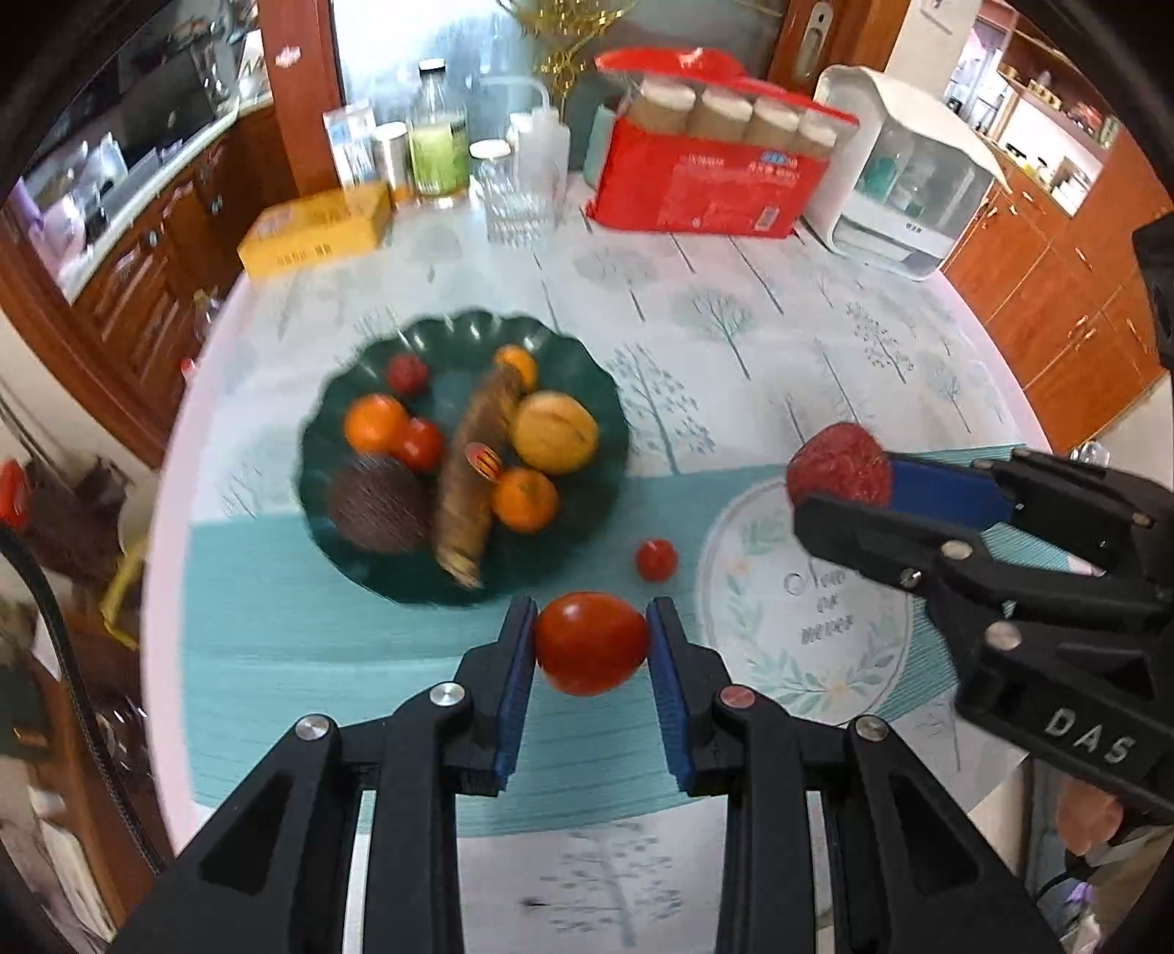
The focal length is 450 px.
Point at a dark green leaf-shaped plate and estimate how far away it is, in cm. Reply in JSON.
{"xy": [458, 346], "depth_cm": 34.5}
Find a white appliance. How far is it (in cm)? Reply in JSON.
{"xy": [899, 194], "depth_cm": 40.3}
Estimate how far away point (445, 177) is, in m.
0.427
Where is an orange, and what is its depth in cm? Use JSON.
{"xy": [523, 494], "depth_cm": 27.2}
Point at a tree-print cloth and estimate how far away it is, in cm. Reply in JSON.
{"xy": [731, 346], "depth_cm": 39.6}
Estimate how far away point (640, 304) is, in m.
0.408
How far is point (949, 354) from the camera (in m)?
0.458
